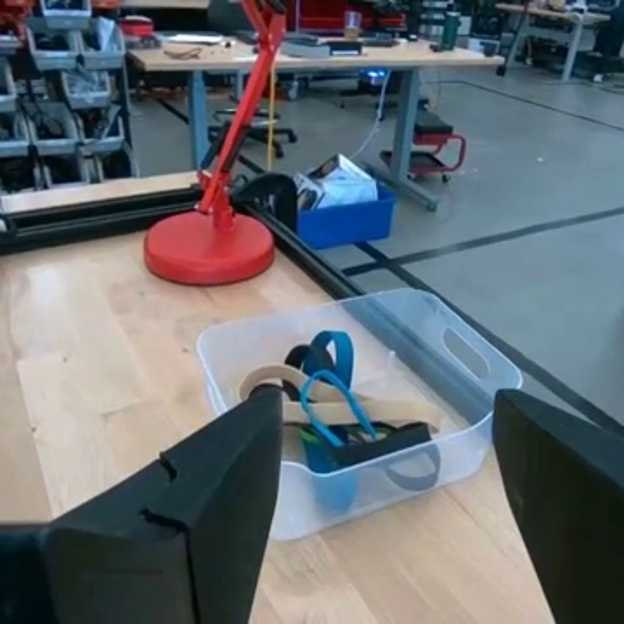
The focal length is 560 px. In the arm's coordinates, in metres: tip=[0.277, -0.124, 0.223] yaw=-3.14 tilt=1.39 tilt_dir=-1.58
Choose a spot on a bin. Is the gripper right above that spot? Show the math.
Bin: pixel (468, 371)
Where the gripper would land: below the picture
Error right in the picture ≈ 0.103 m
Error up in the picture ≈ 0.263 m
Picture right, in the arm's axes = (cos(yaw), sin(yaw)) = (cos(-3.14), sin(-3.14)) = (-1.000, -0.002)
Picture up, in the arm's axes = (-sin(yaw), cos(yaw)) = (0.002, -1.000)
Move = error right × picture right + error up × picture up = 0.103 × (-1.000, -0.002) + 0.263 × (0.002, -1.000) = (-0.102, -0.263) m
Goal = tip + move = (0.277, -0.124) + (-0.102, -0.263) = (0.175, -0.387) m
Length of the move = √((-0.102)² + (-0.263)²) = 0.282 m
Lined up (within 0.02 m)? 0.282 ≥ 0.02, so no
